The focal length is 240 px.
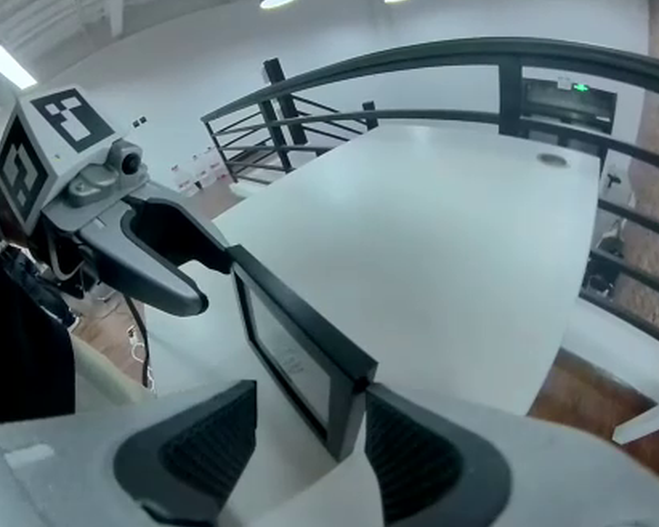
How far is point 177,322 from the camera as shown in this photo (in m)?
0.299

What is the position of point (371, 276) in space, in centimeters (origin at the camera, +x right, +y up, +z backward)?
(4.8, -1.5, -27.8)

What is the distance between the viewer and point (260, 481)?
0.145 meters

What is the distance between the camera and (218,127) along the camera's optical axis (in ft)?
10.176

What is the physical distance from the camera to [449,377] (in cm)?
17.6

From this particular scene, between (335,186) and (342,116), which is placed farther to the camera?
(342,116)

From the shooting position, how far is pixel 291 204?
0.468m

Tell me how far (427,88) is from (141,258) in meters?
5.466

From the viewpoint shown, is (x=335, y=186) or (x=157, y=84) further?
(x=157, y=84)

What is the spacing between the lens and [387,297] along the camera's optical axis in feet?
0.824

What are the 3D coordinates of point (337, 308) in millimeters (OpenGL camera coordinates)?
(9, -48, -256)

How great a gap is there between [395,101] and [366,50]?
146.8 cm

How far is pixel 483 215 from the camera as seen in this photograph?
0.300 metres

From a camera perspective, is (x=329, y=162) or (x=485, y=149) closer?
(x=485, y=149)

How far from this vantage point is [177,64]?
2.432 meters

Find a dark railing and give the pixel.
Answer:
(501, 61)

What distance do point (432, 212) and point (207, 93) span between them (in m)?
4.043

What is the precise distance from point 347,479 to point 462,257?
0.802 ft
